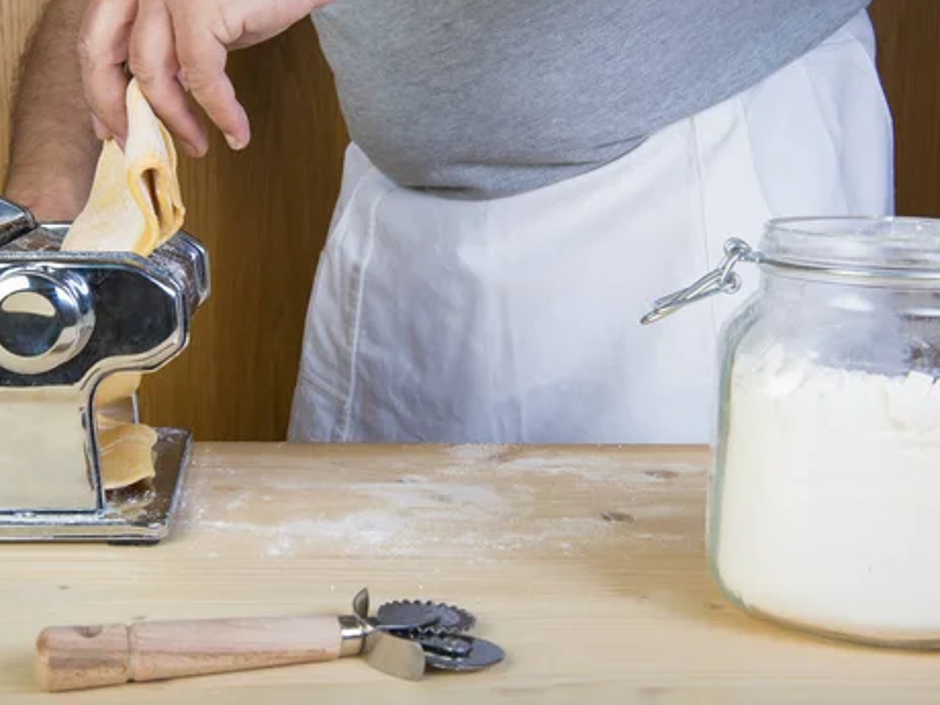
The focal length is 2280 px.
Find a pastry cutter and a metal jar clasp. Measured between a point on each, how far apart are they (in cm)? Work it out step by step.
Pastry cutter: pixel (262, 644), depth ≈ 87.1 cm
Metal jar clasp: pixel (708, 283), depth ≈ 94.2 cm
Difference in the image plane ≈ 22.8 cm
Depth difference = 94.2 − 87.1 = 7.1 cm
Distance = √(difference in the image plane² + depth difference²) = √(22.8² + 7.1²) = 23.9 cm
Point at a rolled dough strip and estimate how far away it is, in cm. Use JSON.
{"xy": [137, 229], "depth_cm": 106.6}
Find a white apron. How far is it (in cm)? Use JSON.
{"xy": [579, 272], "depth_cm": 141.0}
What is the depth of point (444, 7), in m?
1.359
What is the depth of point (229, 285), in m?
1.848
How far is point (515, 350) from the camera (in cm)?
143.3
